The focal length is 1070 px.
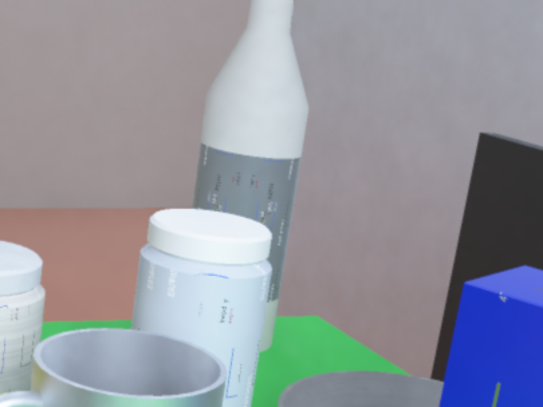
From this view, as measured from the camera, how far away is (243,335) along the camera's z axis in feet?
1.824

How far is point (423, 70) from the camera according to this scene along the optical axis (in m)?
1.585

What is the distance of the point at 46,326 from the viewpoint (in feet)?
2.615

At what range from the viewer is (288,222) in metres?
0.804

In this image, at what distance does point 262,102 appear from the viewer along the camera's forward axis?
762mm

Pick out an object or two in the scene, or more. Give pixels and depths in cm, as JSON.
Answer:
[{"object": "bottle", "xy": [259, 117], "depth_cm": 76.3}]

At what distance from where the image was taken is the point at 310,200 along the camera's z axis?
1841 mm

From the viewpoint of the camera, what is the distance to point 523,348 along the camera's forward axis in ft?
1.423

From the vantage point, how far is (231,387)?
55.9 centimetres
